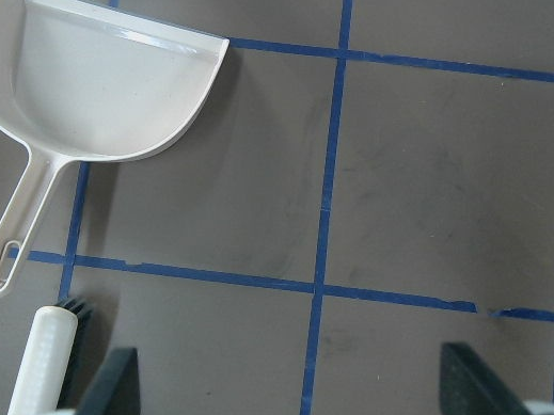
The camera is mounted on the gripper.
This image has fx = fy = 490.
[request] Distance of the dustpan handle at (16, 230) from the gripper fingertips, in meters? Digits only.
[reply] 0.366
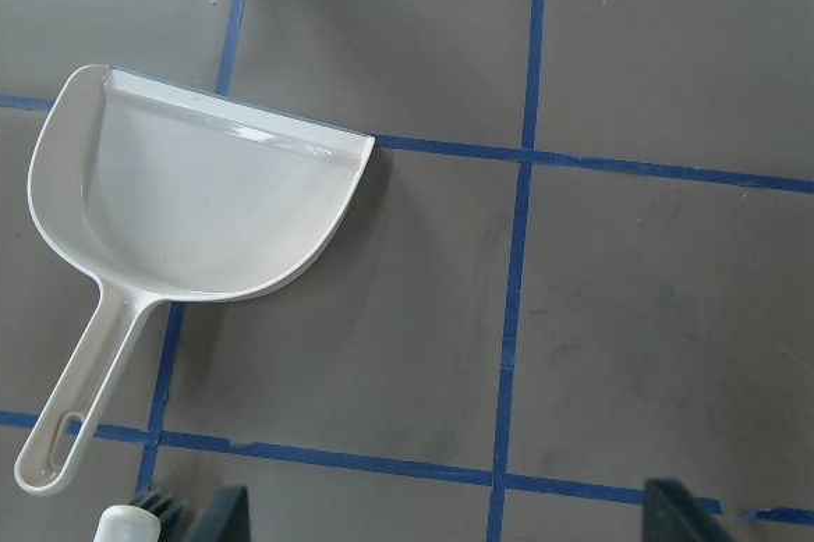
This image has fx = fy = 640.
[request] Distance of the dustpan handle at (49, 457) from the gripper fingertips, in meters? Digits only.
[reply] 0.361
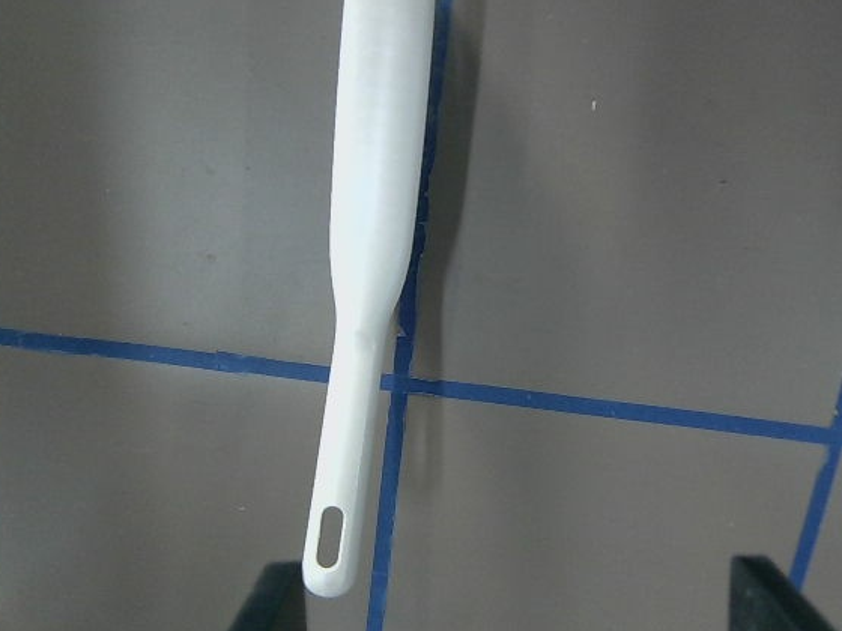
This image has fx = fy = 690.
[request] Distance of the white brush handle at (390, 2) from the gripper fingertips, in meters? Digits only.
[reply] 0.231
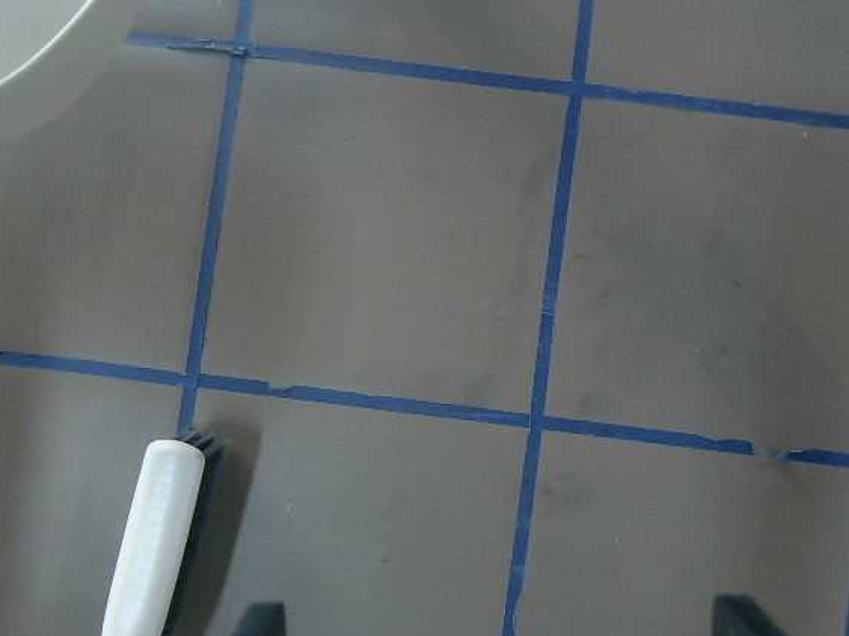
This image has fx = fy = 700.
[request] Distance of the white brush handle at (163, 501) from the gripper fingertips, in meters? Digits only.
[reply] 0.333
